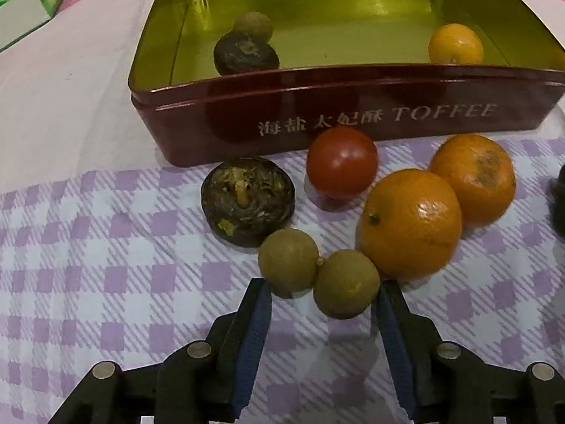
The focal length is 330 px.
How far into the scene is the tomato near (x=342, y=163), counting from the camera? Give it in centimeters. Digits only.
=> 13.0
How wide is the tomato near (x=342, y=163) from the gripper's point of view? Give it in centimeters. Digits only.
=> 2.9
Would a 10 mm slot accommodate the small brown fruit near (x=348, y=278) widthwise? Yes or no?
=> No
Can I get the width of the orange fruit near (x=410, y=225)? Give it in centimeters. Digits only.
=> 3.7
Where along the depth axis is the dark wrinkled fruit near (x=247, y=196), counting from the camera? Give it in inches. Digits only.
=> 4.8
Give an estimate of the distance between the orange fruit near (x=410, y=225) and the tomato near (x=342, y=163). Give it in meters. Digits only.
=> 0.039
